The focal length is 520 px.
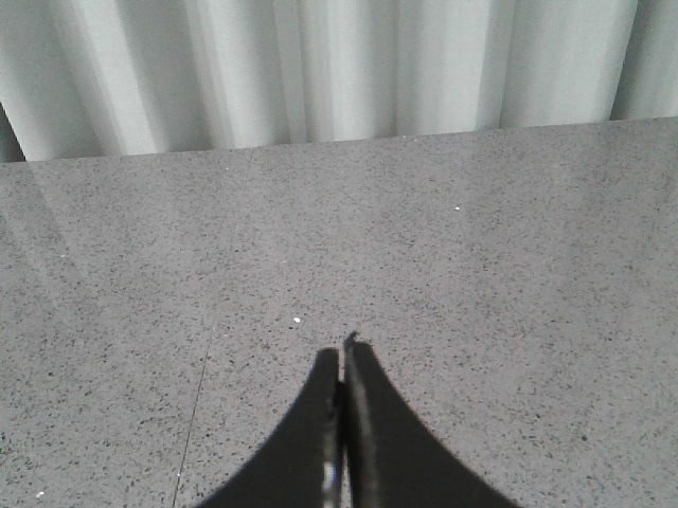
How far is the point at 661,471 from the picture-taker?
0.292 meters

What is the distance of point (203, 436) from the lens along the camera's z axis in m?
0.324

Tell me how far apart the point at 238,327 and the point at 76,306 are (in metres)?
0.140

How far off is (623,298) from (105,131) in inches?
23.47

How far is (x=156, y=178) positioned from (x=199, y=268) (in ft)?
0.613

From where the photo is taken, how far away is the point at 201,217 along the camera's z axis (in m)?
0.525

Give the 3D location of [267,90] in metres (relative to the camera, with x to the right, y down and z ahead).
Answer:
(-0.079, -0.176, 0.610)

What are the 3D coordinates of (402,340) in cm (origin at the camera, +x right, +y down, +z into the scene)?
(4.8, 7.1, 37.8)

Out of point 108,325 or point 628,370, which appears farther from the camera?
point 108,325

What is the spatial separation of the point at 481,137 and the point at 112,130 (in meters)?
0.452

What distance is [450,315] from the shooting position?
39.5 cm

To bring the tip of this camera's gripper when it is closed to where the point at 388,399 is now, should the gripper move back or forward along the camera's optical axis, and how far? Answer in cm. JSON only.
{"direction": "back", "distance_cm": 2.8}

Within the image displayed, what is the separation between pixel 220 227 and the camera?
0.509m

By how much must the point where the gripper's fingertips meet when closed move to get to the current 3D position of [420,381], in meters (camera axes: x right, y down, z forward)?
(0.053, 0.061, 0.232)

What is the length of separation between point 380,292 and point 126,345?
197 millimetres

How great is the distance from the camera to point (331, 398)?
0.089 metres

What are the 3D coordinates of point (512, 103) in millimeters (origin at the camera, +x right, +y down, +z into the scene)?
(225, -176, 667)

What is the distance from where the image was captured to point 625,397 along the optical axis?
331mm

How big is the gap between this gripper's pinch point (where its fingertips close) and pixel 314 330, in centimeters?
27.7

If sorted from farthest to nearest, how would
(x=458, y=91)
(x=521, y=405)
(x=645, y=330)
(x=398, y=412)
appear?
(x=458, y=91) → (x=645, y=330) → (x=521, y=405) → (x=398, y=412)

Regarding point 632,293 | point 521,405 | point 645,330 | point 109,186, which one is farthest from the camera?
point 109,186

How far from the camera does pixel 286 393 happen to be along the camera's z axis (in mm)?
347

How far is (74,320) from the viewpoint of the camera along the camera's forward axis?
414mm

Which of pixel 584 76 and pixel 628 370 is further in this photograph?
pixel 584 76

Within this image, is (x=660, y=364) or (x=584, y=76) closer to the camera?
(x=660, y=364)

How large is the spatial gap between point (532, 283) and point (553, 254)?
0.149ft

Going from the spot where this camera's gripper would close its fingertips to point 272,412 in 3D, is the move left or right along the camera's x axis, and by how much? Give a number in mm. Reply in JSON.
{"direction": "left", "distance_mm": 43}
